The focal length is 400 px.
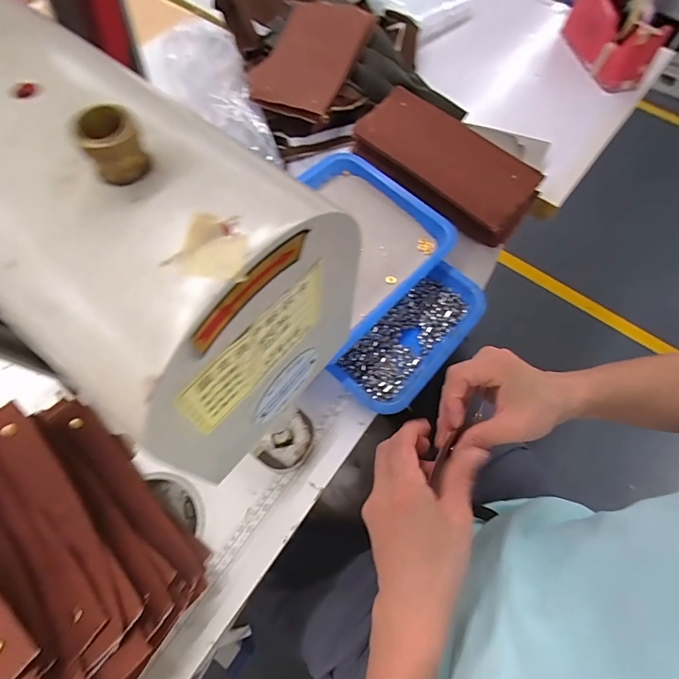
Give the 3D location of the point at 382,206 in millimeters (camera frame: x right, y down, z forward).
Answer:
(59, -182, 554)

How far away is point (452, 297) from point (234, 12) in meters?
0.632

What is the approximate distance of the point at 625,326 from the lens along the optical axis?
54.08 inches

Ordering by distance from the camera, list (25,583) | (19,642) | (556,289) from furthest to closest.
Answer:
(556,289) → (25,583) → (19,642)

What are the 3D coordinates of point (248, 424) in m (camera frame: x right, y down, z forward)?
(-0.106, 0.099, 0.469)

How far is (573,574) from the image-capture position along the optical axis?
276mm

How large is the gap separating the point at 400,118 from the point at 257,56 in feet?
0.934

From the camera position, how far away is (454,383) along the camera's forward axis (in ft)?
1.108

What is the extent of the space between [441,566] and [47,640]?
1.018 feet

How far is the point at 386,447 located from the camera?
1.105ft

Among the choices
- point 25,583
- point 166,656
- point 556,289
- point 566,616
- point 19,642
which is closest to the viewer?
point 566,616

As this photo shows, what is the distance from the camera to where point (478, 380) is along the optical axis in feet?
1.102

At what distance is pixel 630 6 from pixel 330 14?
49.7cm

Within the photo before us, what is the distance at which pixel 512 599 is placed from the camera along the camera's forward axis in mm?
292

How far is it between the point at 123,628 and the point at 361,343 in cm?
35.8

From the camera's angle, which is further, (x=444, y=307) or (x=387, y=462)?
(x=444, y=307)

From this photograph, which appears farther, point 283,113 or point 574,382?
point 283,113

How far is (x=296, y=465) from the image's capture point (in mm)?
468

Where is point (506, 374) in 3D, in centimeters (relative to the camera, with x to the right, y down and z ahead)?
(13.9, 2.9, 33.4)

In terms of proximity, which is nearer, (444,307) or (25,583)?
(25,583)

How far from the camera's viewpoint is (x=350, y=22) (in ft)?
2.145

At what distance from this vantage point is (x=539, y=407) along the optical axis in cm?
33.9

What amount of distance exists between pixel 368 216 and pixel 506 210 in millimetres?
188
